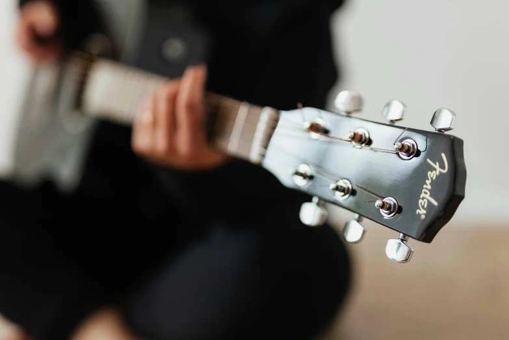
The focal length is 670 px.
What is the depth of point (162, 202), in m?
0.82
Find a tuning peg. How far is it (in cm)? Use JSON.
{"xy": [348, 102], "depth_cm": 45.9}
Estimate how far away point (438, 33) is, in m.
0.89
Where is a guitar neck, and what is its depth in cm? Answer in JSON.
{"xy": [140, 85], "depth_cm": 68.2}
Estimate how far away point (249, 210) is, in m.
0.69
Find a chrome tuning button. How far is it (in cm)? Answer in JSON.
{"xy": [313, 213], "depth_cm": 47.6}
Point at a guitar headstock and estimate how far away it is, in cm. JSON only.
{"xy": [372, 169], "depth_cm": 44.9}
